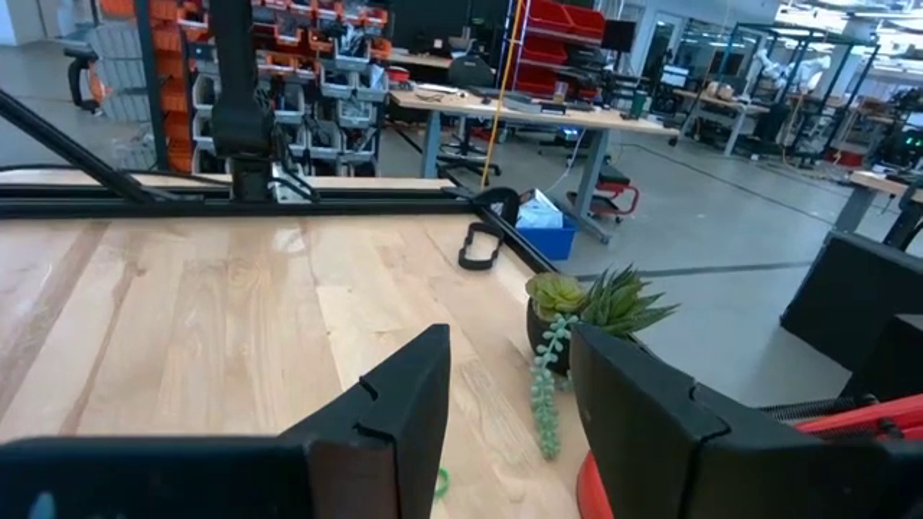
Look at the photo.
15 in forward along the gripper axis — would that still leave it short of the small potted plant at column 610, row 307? No
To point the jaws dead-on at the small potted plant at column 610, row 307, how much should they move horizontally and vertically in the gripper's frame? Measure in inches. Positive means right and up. 4.8, -5.2
